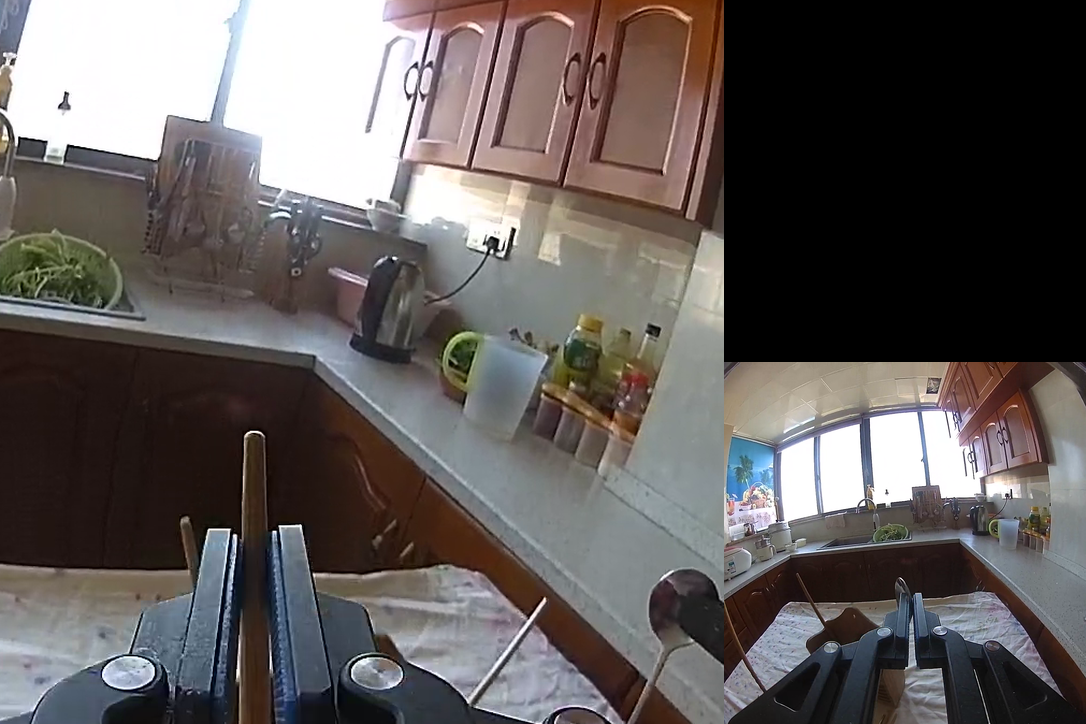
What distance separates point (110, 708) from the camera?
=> about 0.06 m
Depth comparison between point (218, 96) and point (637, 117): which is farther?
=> point (218, 96)
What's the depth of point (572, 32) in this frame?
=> about 1.17 m
